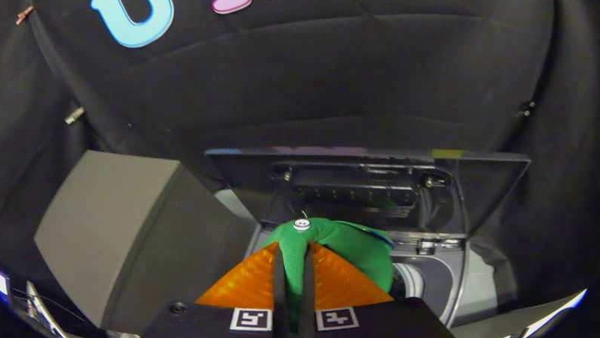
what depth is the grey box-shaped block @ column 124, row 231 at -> 25.2 centimetres
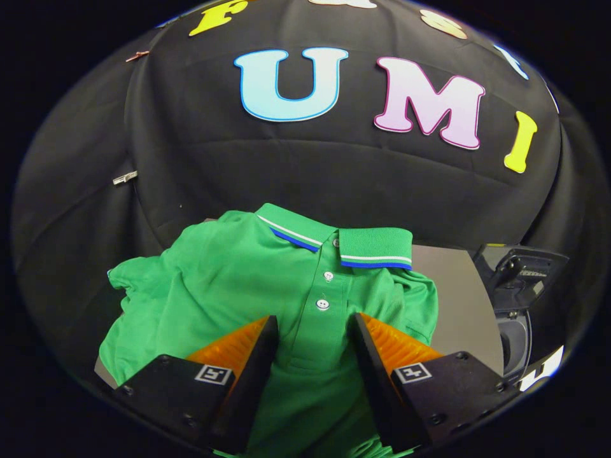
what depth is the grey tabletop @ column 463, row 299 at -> 16.3 centimetres
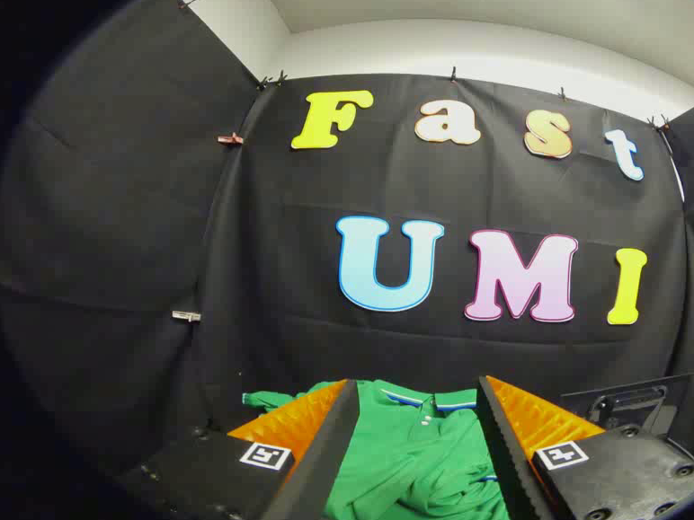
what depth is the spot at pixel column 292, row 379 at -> 94.7 centimetres
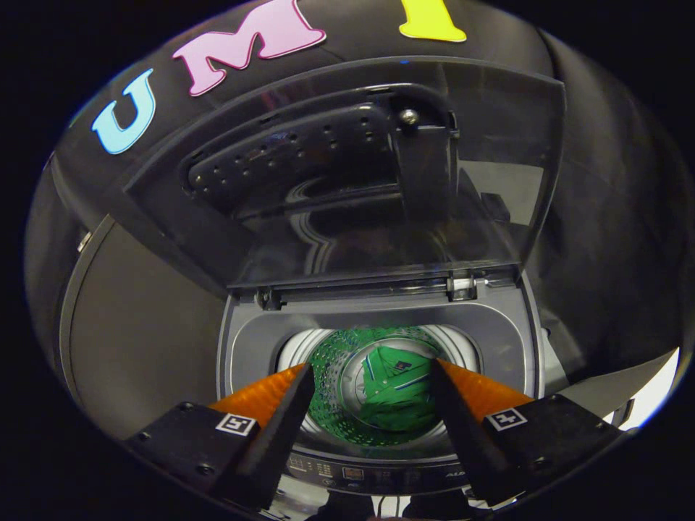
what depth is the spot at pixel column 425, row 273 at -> 24.0 centimetres
